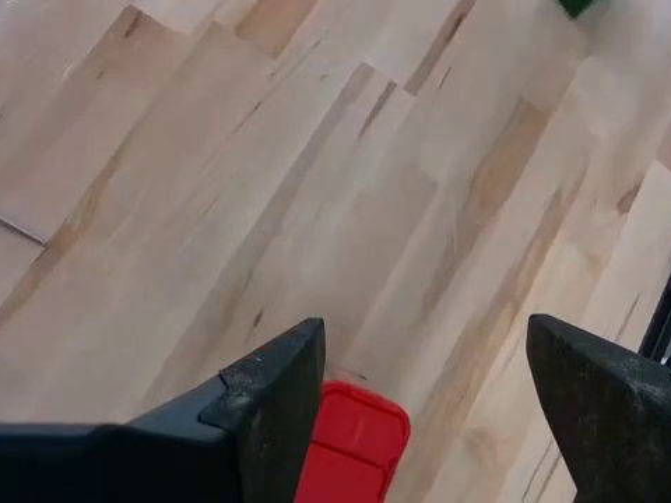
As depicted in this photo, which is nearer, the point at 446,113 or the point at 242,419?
the point at 242,419

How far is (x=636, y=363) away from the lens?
0.233ft

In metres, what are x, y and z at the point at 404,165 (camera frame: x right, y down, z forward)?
(0.046, -0.056, 0.293)

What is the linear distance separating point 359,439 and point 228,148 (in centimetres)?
18.2

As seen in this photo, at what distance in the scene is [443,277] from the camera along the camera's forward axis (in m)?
0.29

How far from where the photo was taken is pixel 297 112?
0.940ft

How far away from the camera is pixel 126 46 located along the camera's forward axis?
27.6 centimetres

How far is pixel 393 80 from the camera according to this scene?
29.7cm

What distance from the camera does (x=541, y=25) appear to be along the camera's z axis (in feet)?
1.04

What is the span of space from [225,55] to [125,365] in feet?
0.63

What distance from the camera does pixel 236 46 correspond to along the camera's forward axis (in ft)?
0.94

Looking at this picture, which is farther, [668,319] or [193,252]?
[668,319]

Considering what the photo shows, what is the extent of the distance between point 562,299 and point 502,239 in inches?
2.40

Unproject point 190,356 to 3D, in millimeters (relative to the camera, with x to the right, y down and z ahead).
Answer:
(-81, 60, 265)

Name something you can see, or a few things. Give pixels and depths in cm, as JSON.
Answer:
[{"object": "red square tin", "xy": [354, 440], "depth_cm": 19.3}]

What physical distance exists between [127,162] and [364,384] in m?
0.19

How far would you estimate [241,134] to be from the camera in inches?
11.03

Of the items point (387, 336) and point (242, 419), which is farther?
point (387, 336)
